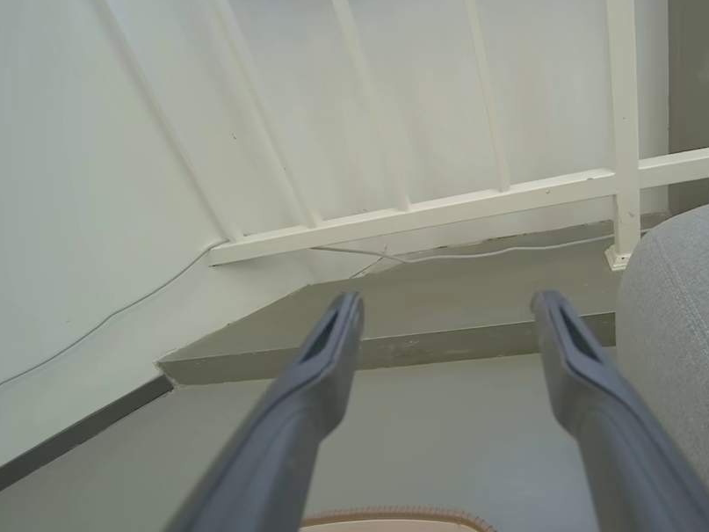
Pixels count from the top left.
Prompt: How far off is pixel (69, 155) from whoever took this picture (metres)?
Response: 0.855 metres.

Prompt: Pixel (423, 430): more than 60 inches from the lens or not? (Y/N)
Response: N.

